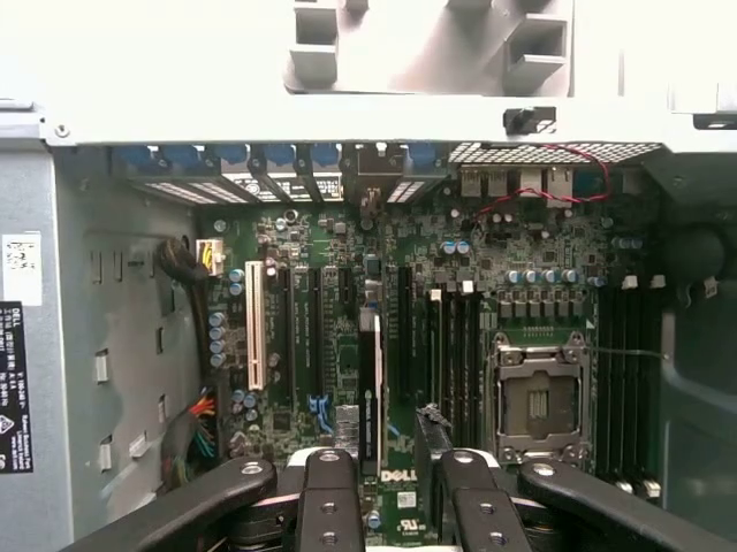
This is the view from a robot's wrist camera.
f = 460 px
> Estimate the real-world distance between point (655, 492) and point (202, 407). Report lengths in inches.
They're about 12.4 inches apart.
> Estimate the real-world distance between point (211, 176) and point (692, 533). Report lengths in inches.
They're about 7.9 inches apart.
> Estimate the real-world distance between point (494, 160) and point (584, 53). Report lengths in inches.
They're about 5.7 inches apart.
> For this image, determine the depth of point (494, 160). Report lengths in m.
Somewhere near 0.270 meters.
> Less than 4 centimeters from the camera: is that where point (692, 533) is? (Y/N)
N
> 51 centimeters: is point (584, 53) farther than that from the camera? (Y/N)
N
